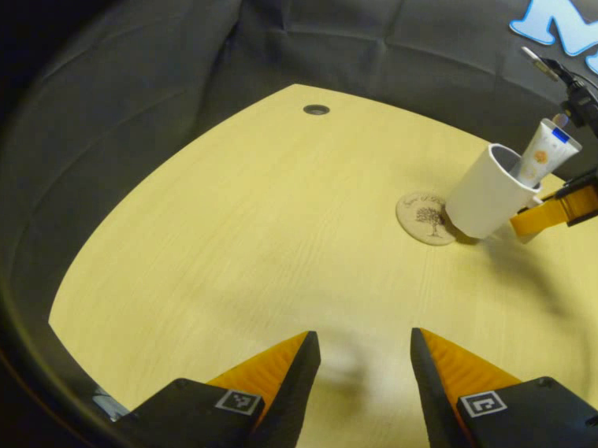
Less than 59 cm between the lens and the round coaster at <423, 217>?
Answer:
yes
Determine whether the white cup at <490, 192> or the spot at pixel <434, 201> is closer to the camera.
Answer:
the white cup at <490, 192>
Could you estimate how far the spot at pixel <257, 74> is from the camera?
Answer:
approx. 77.7 cm
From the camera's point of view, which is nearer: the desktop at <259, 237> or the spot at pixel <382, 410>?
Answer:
the spot at pixel <382, 410>
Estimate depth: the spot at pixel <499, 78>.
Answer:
approx. 37.4 cm
